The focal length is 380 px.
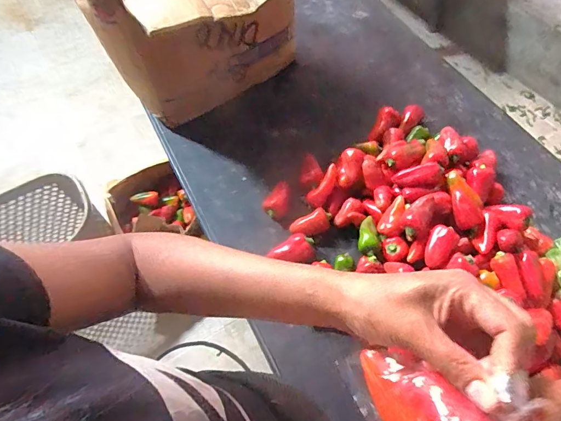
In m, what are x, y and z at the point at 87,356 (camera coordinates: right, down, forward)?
(-0.118, 0.091, 0.255)

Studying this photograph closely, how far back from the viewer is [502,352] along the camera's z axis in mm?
204

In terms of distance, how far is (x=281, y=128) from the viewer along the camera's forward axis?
92.0cm

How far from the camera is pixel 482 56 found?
1.967 m

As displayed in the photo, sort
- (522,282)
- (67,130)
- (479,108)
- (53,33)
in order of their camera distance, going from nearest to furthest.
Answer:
(522,282) → (479,108) → (67,130) → (53,33)

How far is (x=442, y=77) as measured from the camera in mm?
992

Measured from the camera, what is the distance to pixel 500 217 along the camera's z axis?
2.132 ft

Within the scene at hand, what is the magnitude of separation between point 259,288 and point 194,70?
25.95 inches

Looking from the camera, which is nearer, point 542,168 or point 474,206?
point 474,206

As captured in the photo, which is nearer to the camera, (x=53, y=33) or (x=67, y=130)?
(x=67, y=130)

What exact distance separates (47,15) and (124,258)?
8.379ft

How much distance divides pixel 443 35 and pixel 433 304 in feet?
7.298

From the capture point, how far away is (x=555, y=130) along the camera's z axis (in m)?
1.702

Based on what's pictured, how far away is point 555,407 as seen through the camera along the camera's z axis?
202mm

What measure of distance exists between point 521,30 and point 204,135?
1.797 metres

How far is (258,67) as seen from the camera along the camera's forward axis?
2.977 ft

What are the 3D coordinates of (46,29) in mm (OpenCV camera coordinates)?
(-1288, -1009, 2317)

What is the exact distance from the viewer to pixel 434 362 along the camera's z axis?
22.1 cm

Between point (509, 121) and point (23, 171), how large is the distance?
1.991 meters

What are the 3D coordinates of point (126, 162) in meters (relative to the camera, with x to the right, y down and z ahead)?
(-0.691, -0.219, 1.847)

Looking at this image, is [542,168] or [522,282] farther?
[542,168]

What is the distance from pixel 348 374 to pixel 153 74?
0.686 meters

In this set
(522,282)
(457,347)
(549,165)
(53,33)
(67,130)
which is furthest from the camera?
(53,33)
